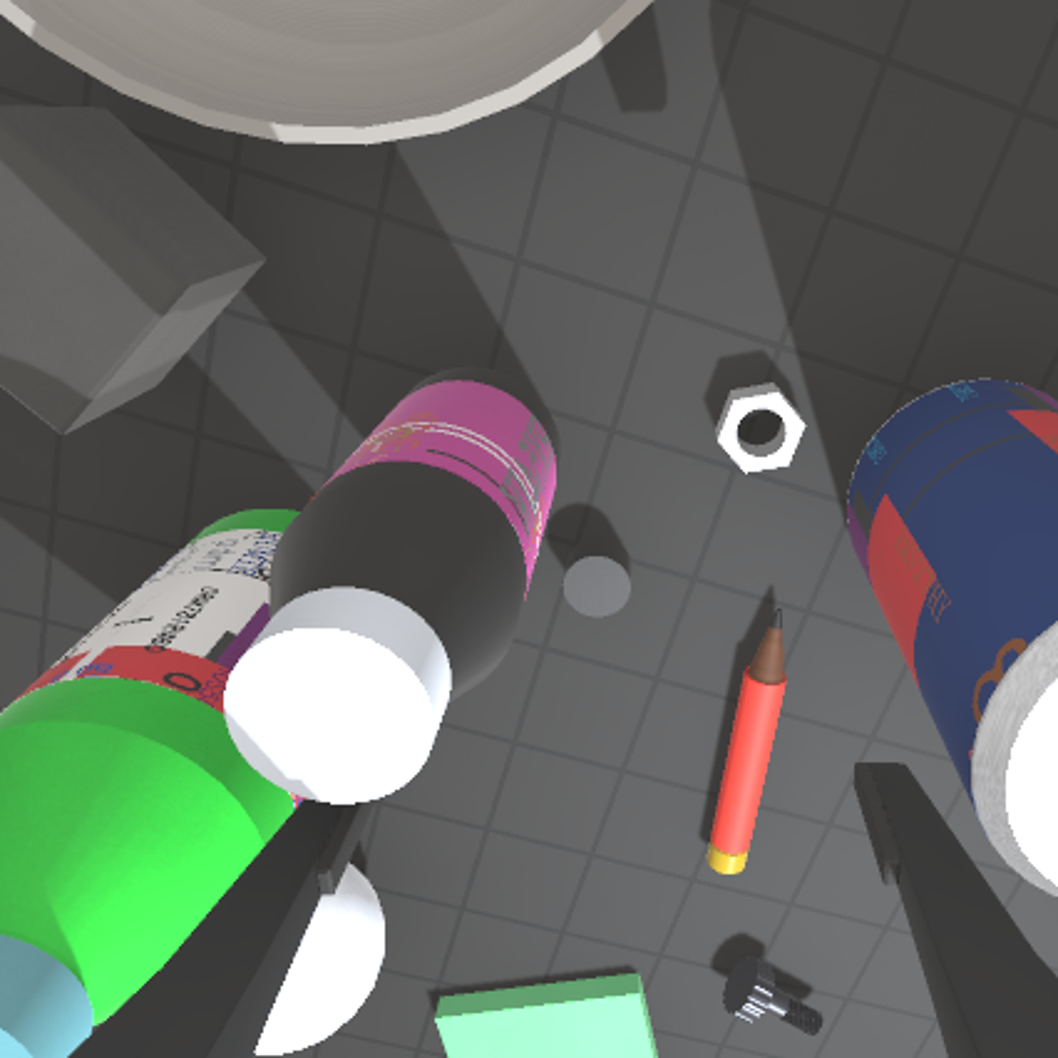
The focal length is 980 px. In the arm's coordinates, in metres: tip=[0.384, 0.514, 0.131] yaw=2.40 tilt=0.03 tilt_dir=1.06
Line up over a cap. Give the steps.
Cap: at (597, 577)
Going straight down, the gripper lands at: (631, 527)
Offset right in the image ≈ -0.010 m
Offset up in the image ≈ -0.009 m
Image right, in the arm's axes = (cos(yaw), sin(yaw)) = (cos(2.40), sin(2.40)) = (-0.737, 0.675)
Image up, in the arm's axes = (-sin(yaw), cos(yaw)) = (-0.675, -0.737)
Move = offset right * image right + offset up * image up = -0.010 * (-0.737, 0.675) + (-0.009) * (-0.675, -0.737) = (0.013, 0.000) m
Goal = tip + move = (0.384, 0.514) + (0.013, 0.000) = (0.397, 0.514) m
Length of the move = sqrt(0.013^2 + 0.000^2) = 0.013 m
Already lined up (within 0.02 m)? 0.013 < 0.02, so yes
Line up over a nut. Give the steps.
Nut: at (773, 448)
Going straight down, the gripper lands at: (631, 527)
Offset right in the image ≈ 0.037 m
Offset up in the image ≈ 0.023 m
Image right, in the arm's axes = (cos(yaw), sin(yaw)) = (cos(2.40), sin(2.40)) = (-0.737, 0.675)
Image up, in the arm's axes = (-sin(yaw), cos(yaw)) = (-0.675, -0.737)
Move = offset right * image right + offset up * image up = 0.037 * (-0.737, 0.675) + 0.023 * (-0.675, -0.737) = (-0.043, 0.008) m
Goal = tip + move = (0.384, 0.514) + (-0.043, 0.008) = (0.341, 0.522) m
Length of the move = sqrt((-0.043)^2 + 0.008^2) = 0.044 m
Already lined up (within 0.02 m)? 0.044 >= 0.02, so no
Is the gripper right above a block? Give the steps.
Block: at (63, 259)
Going straight down, the gripper lands at: (631, 527)
Offset right in the image ≈ -0.108 m
Offset up in the image ≈ 0.078 m
Image right, in the arm's axes = (cos(yaw), sin(yaw)) = (cos(2.40), sin(2.40)) = (-0.737, 0.675)
Image up, in the arm's axes = (-sin(yaw), cos(yaw)) = (-0.675, -0.737)
Move = offset right * image right + offset up * image up = -0.108 * (-0.737, 0.675) + 0.078 * (-0.675, -0.737) = (0.027, -0.130) m
Goal = tip + move = (0.384, 0.514) + (0.027, -0.130) = (0.411, 0.384) m
Length of the move = sqrt(0.027^2 + (-0.130)^2) = 0.133 m
Lined up (within 0.02 m)? 0.133 >= 0.02, so no
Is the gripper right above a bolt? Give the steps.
Bolt: at (758, 994)
Going straight down, the gripper lands at: (631, 527)
Offset right in the image ≈ 0.036 m
Offset up in the image ≈ -0.156 m
Image right, in the arm's axes = (cos(yaw), sin(yaw)) = (cos(2.40), sin(2.40)) = (-0.737, 0.675)
Image up, in the arm's axes = (-sin(yaw), cos(yaw)) = (-0.675, -0.737)
Move = offset right * image right + offset up * image up = 0.036 * (-0.737, 0.675) + (-0.156) * (-0.675, -0.737) = (0.079, 0.139) m
Goal = tip + move = (0.384, 0.514) + (0.079, 0.139) = (0.463, 0.653) m
Length of the move = sqrt(0.079^2 + 0.139^2) = 0.160 m
Lined up (within 0.02 m)? 0.160 >= 0.02, so no
